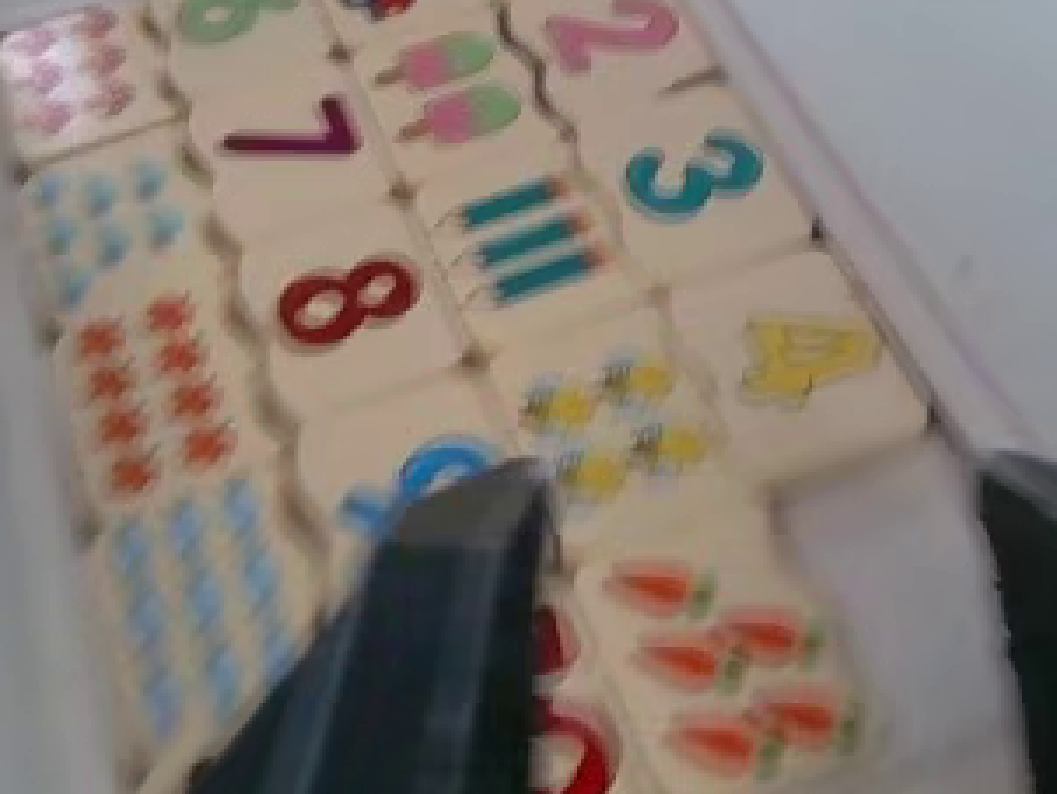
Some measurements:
Scanning this image right to left, as in Arabic, would you reach the puzzle board seen at column 369, row 204 before or after the centre?
Answer:
After
Dragging the small tile seen at column 344, row 299 to the left in the image: away from the centre or toward the centre?
Answer:
Away from the centre
